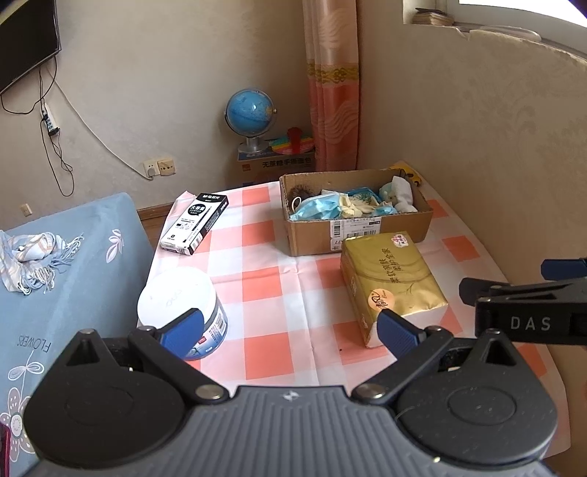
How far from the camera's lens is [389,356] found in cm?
28.7

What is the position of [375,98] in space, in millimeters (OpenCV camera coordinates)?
(264, -463, 735)

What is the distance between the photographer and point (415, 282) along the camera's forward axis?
0.946 ft

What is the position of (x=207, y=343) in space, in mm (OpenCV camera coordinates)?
(-96, 113, 294)

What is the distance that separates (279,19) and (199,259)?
1125mm

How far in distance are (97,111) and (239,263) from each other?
1.264 m

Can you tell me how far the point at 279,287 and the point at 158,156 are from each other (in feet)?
3.970

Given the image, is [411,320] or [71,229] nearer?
[411,320]

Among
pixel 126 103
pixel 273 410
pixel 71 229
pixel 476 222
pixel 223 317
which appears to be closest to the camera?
pixel 273 410

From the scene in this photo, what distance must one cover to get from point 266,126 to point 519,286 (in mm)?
1140

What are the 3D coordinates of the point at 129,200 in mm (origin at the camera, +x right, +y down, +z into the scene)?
(-555, -161, 815)

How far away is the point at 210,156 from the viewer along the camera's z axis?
1.297 m

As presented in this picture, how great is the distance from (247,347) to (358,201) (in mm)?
307

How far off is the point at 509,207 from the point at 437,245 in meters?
0.144

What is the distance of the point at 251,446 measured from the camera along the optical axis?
0.139 ft

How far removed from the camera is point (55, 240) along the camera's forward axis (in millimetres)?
606

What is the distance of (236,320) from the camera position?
0.344m

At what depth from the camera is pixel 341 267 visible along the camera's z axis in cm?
38.8

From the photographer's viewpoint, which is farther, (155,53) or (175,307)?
(155,53)

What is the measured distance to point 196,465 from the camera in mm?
36

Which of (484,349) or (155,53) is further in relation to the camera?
(155,53)

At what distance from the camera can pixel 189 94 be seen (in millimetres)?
1070

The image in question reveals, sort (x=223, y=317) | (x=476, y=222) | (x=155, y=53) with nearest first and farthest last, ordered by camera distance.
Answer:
(x=223, y=317) → (x=476, y=222) → (x=155, y=53)
